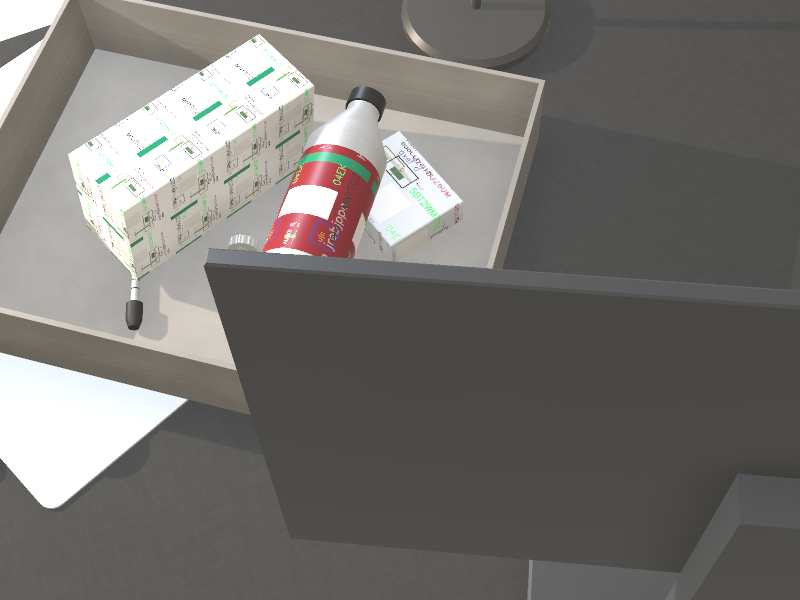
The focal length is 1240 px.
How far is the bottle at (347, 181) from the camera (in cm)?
91.5
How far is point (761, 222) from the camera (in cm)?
98.6
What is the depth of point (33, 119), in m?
1.00
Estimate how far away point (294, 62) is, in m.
1.02
